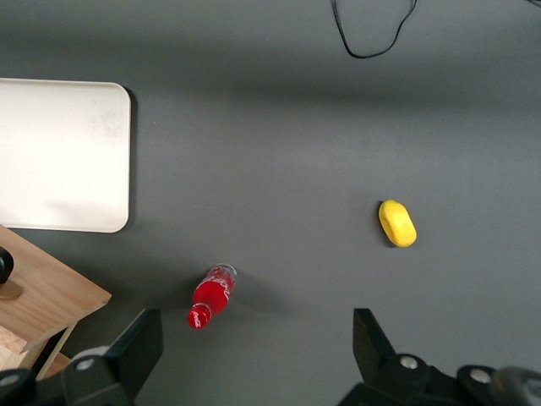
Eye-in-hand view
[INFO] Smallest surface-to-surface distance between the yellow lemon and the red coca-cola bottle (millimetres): 268 millimetres
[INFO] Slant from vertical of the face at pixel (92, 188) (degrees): 90 deg
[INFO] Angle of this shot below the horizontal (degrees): 86 deg
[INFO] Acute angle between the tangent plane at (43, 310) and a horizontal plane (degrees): 88 deg
